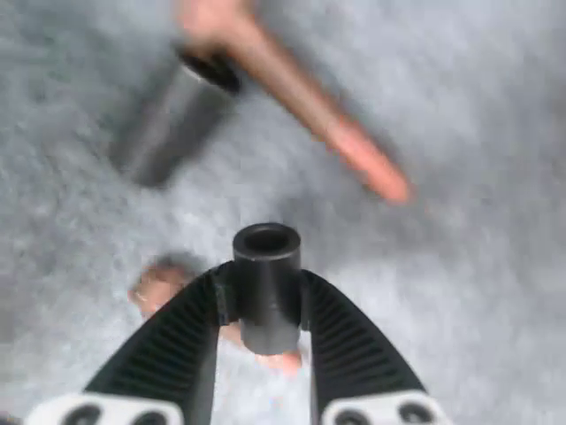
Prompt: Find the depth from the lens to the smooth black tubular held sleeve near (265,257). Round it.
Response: 11 cm or so.

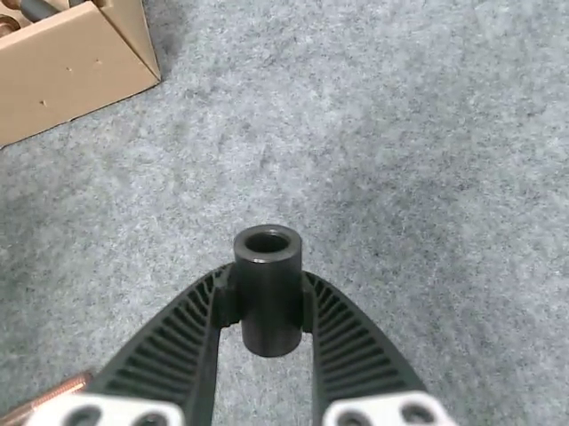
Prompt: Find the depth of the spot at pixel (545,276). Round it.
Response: 20 cm or so.

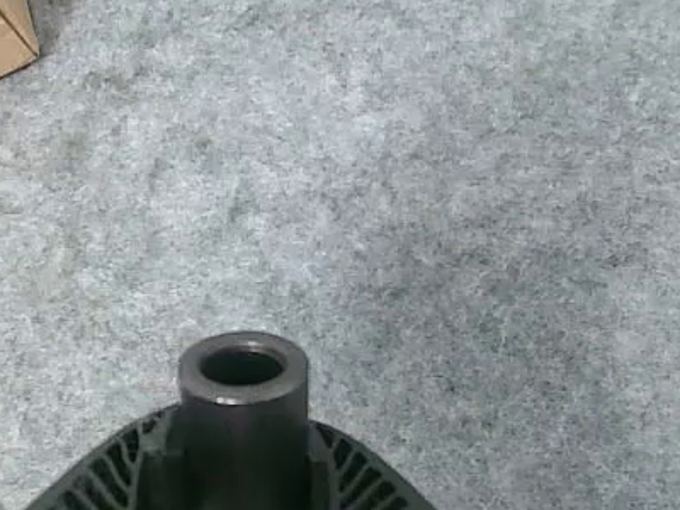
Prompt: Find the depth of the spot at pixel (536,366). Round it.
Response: 21 cm or so.

